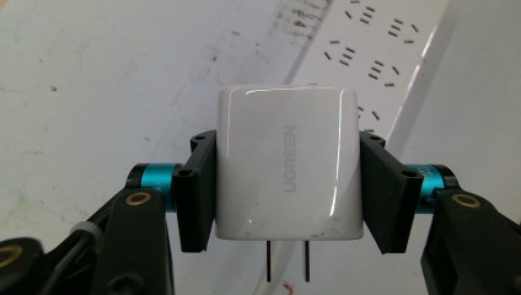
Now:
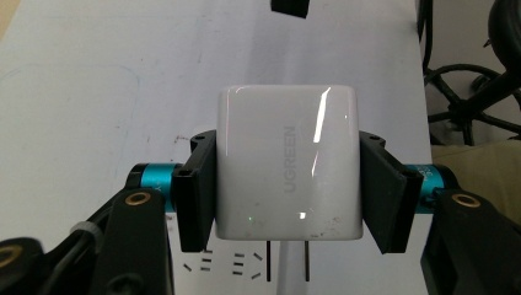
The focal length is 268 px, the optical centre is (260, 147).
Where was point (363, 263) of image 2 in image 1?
[471, 125]
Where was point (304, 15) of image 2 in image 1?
out of view
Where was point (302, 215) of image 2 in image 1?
moved
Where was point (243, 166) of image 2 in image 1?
moved
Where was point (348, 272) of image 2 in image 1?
[455, 126]
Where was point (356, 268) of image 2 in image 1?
[464, 126]
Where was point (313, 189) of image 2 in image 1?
moved
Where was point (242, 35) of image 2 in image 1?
out of view
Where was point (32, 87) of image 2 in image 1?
out of view
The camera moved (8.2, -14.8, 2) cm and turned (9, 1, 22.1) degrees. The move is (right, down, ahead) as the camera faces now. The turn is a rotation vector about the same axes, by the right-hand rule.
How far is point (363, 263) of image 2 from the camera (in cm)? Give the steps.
Same point in image 1: (471, 125)
Lens distortion: small
With the camera's turn undone = (471, 125) rotated by (-9, -1, -22.1) degrees = (444, 92)
Disparity in y = 92 - 263 = -171 px
Pixels from centre = 92 - 147 = -55 px
Depth = (focal length × move down - pixels from centre × move ahead) / disparity = (268 × (-14.8) - (-55) × 2) / (-171) = (-3966.4 - (-110)) / (-171) = -3856.4 / (-171) = 22.6 cm
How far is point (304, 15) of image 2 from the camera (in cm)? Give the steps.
Same point in image 1: out of view, so can't triangulate
Estimated depth ≈ 16.4 cm
